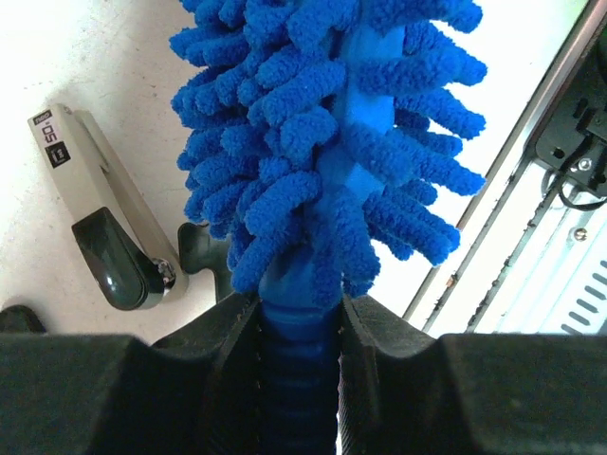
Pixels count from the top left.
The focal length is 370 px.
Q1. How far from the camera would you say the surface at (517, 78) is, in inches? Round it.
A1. 11

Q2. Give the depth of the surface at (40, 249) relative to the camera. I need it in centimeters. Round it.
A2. 28

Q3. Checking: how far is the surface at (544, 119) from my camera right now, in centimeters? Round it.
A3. 27

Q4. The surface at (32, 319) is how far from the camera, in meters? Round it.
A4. 0.27

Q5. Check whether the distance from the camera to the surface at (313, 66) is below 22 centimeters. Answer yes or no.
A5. Yes.

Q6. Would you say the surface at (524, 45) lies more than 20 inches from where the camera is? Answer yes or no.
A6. No.

